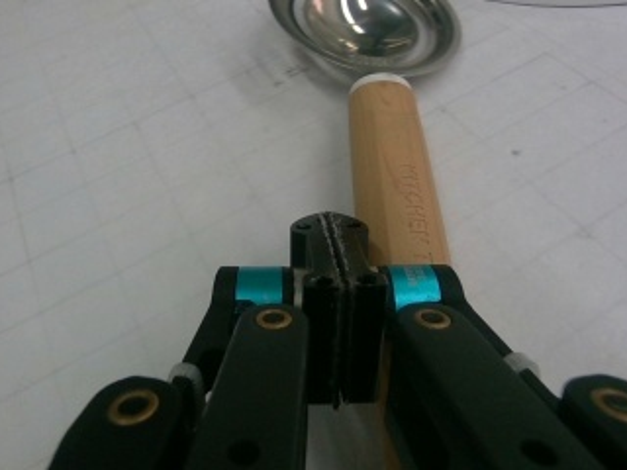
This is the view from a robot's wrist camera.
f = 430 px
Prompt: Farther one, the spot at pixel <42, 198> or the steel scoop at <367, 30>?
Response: steel scoop at <367, 30>

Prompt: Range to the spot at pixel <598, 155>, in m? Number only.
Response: 0.134

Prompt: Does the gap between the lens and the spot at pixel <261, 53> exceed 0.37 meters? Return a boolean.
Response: False

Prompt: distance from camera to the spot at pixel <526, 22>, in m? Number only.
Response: 0.170

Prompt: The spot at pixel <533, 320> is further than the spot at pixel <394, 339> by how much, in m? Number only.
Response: 0.039

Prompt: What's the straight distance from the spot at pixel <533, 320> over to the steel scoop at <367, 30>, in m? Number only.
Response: 0.120

